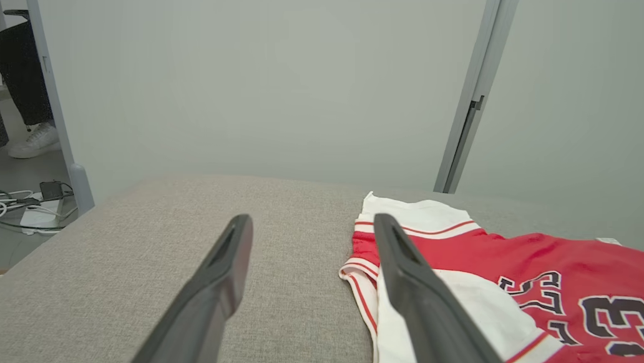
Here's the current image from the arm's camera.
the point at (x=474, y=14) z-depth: 0.649 m.
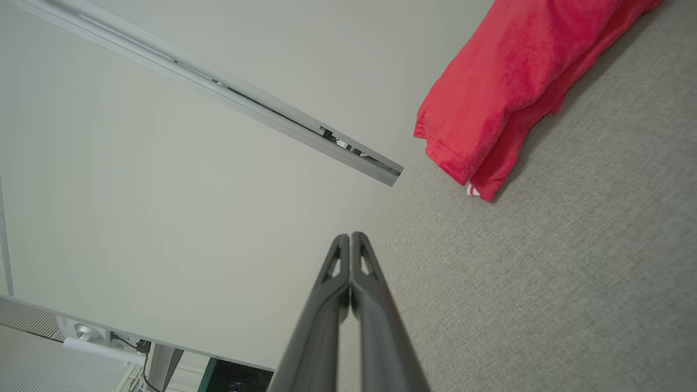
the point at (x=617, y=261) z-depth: 0.128 m.
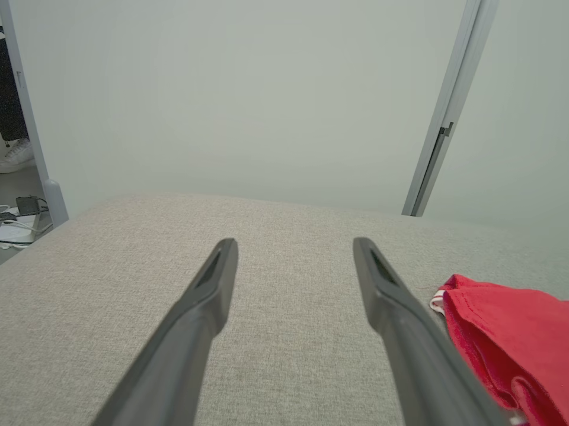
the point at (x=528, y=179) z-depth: 0.726 m.
